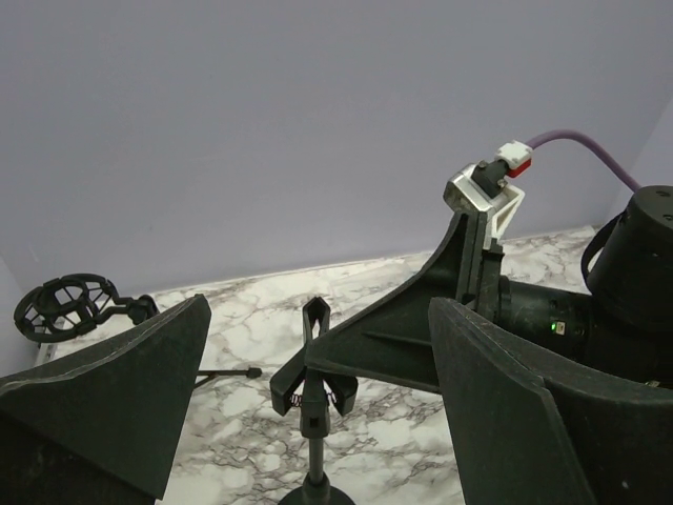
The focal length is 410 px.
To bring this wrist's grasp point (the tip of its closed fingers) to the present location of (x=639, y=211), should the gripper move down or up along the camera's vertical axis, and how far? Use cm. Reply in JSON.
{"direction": "up", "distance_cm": 4.1}

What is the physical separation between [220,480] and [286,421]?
0.10 m

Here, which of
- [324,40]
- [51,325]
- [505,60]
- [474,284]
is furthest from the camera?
[505,60]

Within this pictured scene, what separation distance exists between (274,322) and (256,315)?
37 millimetres

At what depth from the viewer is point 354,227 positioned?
0.77 metres

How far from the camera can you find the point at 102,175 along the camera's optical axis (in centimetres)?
58.7

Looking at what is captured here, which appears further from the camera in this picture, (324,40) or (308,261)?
(308,261)

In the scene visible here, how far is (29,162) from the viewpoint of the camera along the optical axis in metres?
0.55

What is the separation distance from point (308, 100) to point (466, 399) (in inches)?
22.19

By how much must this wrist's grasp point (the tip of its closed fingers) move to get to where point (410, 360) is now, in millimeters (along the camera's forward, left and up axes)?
(76, -45, -37)

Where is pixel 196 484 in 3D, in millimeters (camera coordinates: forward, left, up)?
(481, 169, -267)

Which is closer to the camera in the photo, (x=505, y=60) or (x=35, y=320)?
(x=35, y=320)

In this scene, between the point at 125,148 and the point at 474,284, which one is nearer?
the point at 474,284

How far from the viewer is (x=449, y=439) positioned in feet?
1.76

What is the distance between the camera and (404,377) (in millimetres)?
223

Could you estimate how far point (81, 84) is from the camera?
511 millimetres

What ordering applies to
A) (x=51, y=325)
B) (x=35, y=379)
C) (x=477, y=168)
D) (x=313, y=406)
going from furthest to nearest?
(x=51, y=325) → (x=477, y=168) → (x=313, y=406) → (x=35, y=379)

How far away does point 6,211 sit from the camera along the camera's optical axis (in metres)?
0.58

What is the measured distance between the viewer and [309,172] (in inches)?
26.60

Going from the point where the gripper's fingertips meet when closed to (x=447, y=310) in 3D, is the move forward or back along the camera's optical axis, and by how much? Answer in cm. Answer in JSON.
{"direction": "back", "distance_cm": 1.8}

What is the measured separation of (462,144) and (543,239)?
337 millimetres

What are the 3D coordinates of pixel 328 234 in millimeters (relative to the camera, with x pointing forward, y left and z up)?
(766, 20, 43)

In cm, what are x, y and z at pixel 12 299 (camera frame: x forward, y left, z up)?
(62.4, 50.1, -6.4)

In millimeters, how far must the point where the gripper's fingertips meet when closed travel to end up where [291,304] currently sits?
577

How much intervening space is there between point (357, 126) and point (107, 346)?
602 mm

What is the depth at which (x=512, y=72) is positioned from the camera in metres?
0.66

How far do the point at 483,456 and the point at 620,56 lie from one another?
843 mm
